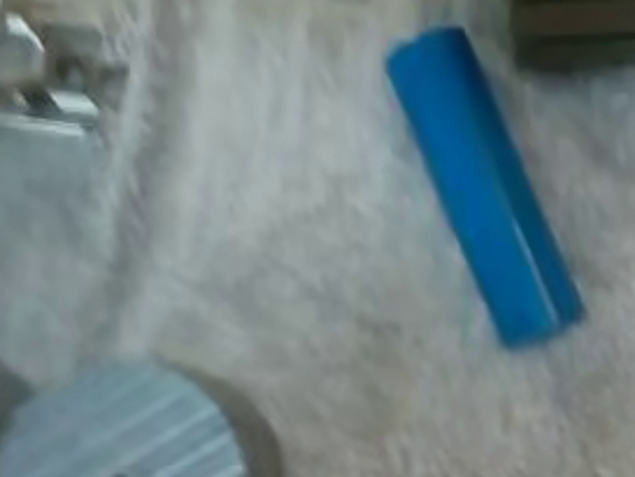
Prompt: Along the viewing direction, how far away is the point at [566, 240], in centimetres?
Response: 28.3

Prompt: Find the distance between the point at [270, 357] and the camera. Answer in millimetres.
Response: 292

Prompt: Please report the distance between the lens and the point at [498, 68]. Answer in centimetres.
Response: 29.2

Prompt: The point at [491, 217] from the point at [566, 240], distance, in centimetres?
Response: 2.0

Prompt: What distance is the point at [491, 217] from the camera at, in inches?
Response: 10.7

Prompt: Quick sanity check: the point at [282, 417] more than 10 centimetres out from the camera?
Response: Yes

